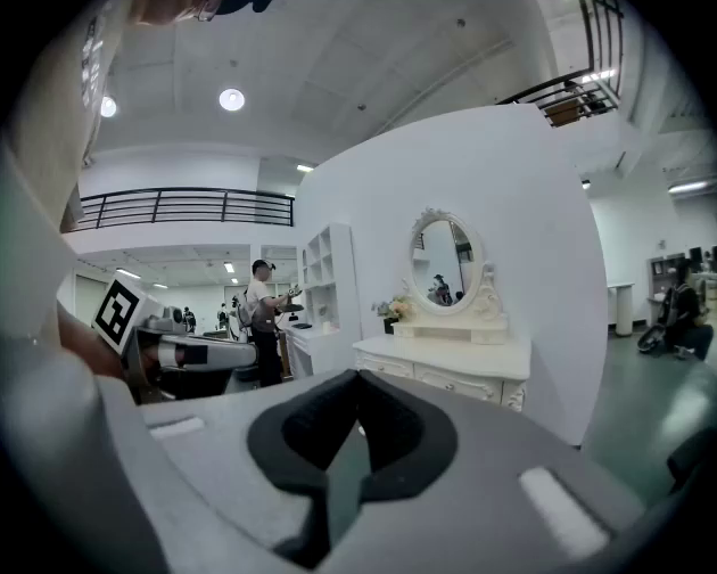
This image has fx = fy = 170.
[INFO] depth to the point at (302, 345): 1.771 meters.
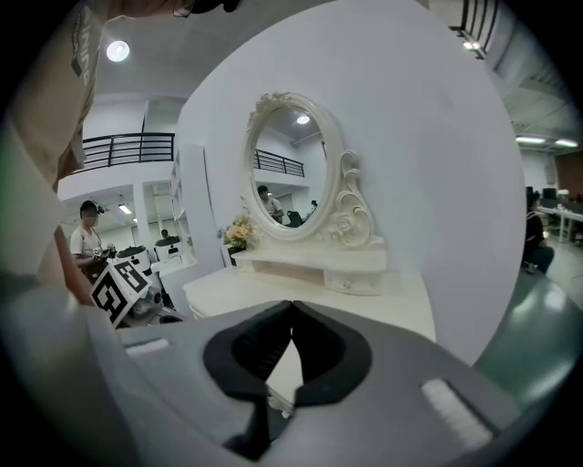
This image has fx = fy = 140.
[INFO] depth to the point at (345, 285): 0.371 meters.
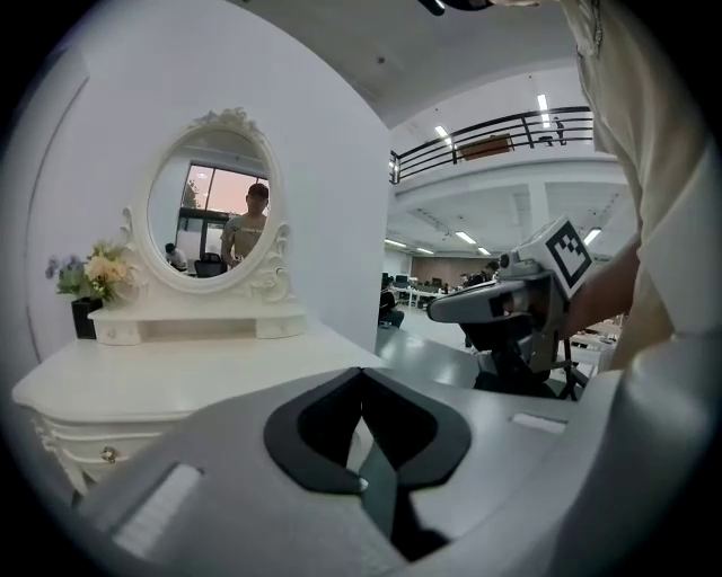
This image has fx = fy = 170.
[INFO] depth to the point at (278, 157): 0.620 meters.
